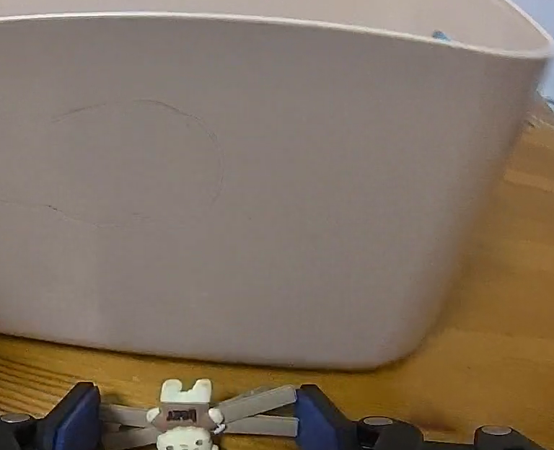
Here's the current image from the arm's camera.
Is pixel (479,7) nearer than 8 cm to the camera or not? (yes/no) No.
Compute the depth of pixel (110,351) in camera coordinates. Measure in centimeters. 17.5 cm.
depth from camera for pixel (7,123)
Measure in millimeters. 107 mm.
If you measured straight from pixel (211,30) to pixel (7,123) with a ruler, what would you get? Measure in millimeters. 50 mm.
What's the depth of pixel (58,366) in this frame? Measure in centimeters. 16.8 cm.
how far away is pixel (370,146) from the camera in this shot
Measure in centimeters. 11.4 cm.
